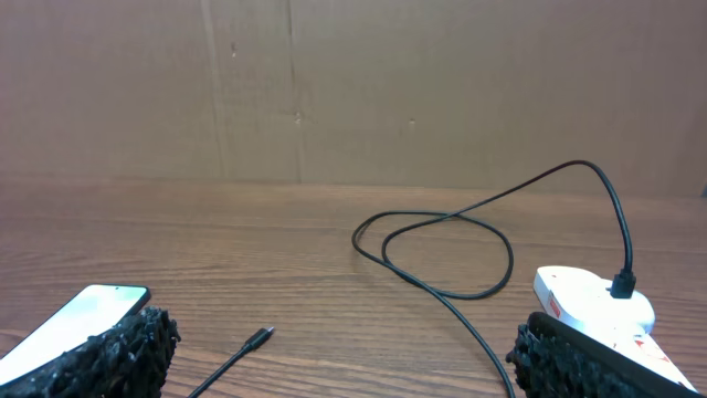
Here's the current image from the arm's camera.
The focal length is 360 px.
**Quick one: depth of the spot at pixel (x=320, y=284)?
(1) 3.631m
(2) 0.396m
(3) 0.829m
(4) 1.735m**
2

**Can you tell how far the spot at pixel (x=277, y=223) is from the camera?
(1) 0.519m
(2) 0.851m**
1

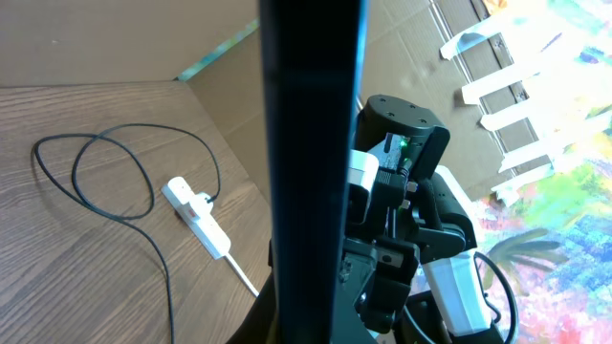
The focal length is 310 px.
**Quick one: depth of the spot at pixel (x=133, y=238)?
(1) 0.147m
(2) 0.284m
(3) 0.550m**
3

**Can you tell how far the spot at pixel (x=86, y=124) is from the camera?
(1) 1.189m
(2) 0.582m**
2

